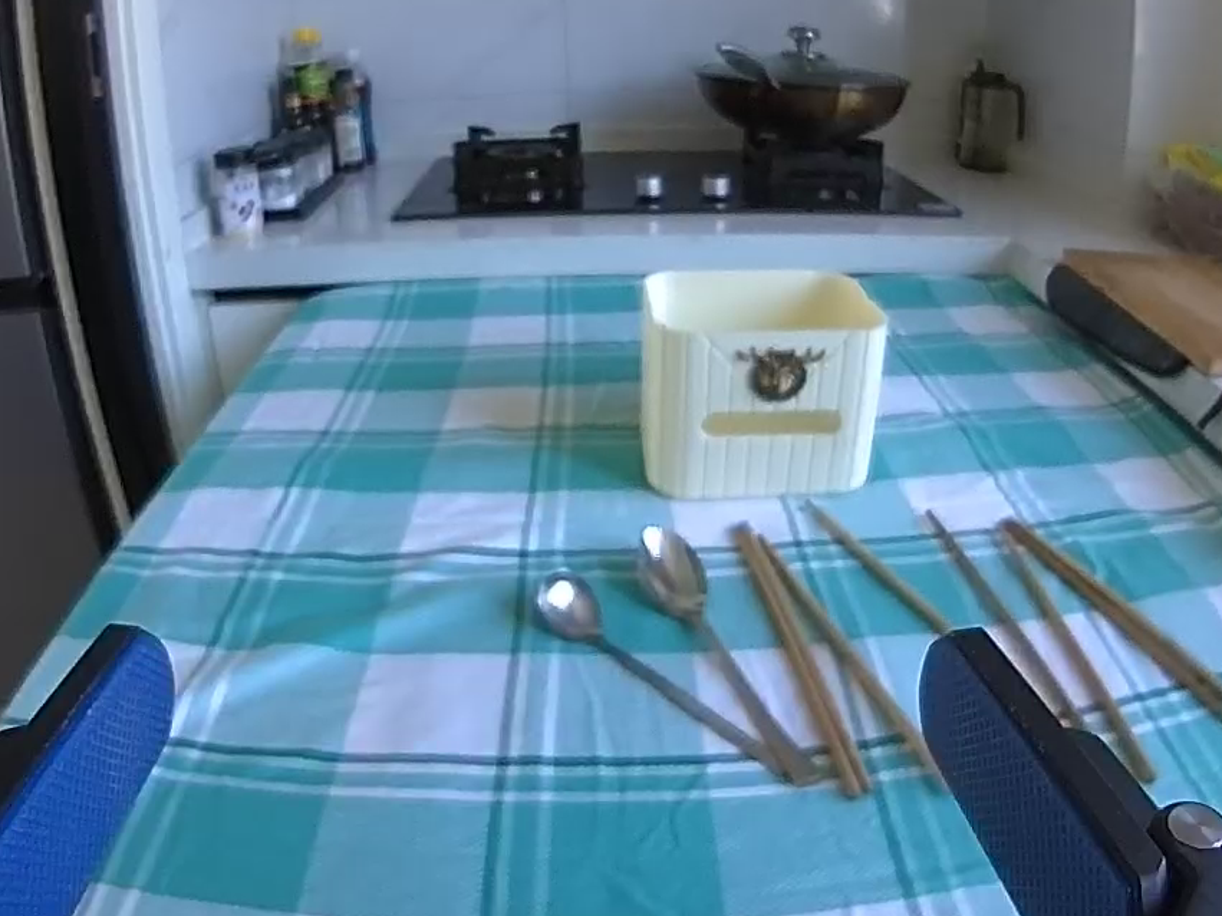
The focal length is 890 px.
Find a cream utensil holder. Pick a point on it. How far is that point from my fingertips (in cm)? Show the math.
Where the fingertips would meet: pixel (542, 613), depth ≈ 13.1 cm
Cream utensil holder: pixel (763, 374), depth ≈ 56.2 cm
Ahead = object depth - fingertip depth = 56.2 - 13.1 = 43.1 cm
Right of the fingertips ≈ 14.2 cm
Down from the fingertips ≈ -4.0 cm
Straight-line distance = √(ahead² + right² + down²) = √(43.1² + 14.2² + (-4.0)²) = 45.6 cm
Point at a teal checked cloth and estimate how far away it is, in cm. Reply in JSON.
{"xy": [427, 879], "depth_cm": 33.2}
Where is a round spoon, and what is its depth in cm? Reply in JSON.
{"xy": [675, 582], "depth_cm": 49.9}
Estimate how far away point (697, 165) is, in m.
1.355
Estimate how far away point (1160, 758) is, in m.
0.342
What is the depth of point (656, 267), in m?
1.022
